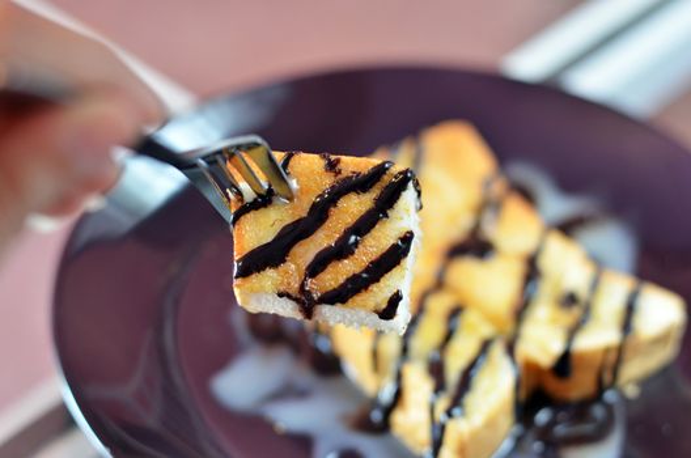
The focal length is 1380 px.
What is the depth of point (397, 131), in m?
0.468
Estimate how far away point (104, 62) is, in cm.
31.2
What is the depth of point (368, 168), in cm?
32.7
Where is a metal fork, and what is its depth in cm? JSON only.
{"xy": [221, 166], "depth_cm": 31.8}
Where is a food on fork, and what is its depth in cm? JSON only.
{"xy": [331, 244], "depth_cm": 32.5}
